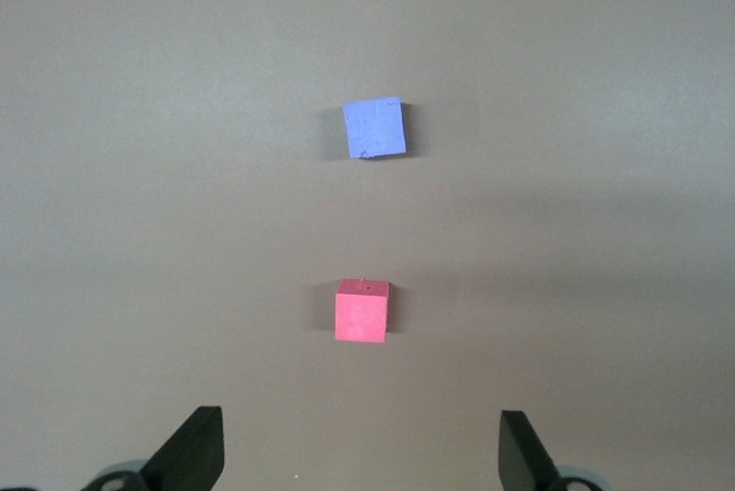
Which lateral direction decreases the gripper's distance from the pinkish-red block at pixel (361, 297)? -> Left
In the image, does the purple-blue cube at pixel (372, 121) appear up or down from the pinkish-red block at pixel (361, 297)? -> Up
